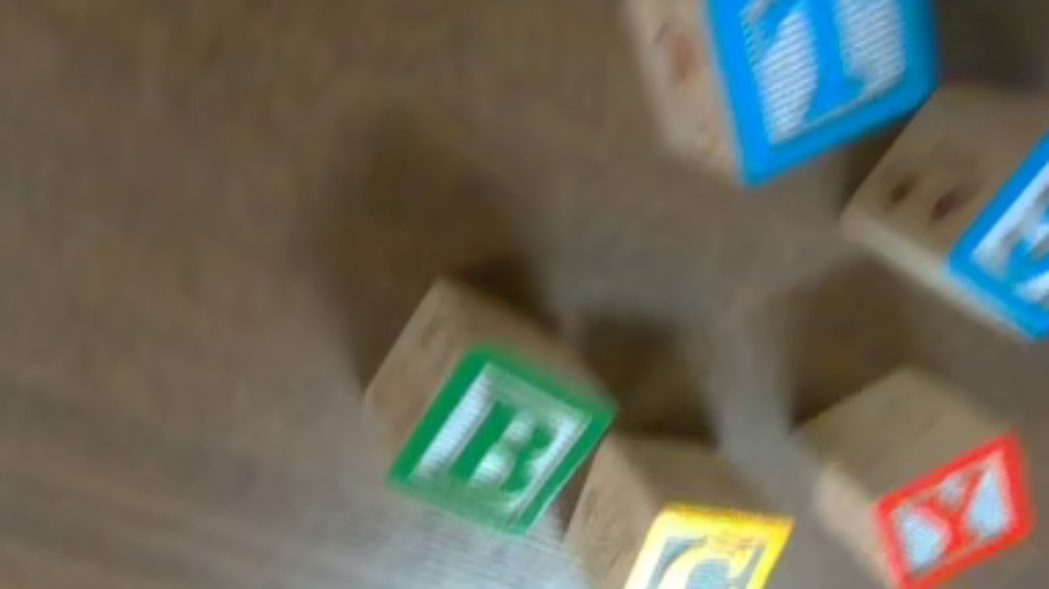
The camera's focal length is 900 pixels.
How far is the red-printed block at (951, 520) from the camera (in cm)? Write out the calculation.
Physical span ≈ 3.1 cm
Edge pixels: (888, 555), (1026, 481)
Span in pixels = √((1026 - 888)² + (555 - 481)²) = 157 px
Depth = focal length · physical span / span in pixels = 900 · 3.1 / 157 = 17.8 cm
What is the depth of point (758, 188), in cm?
17.2
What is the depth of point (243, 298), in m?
0.17
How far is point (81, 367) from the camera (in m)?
0.17
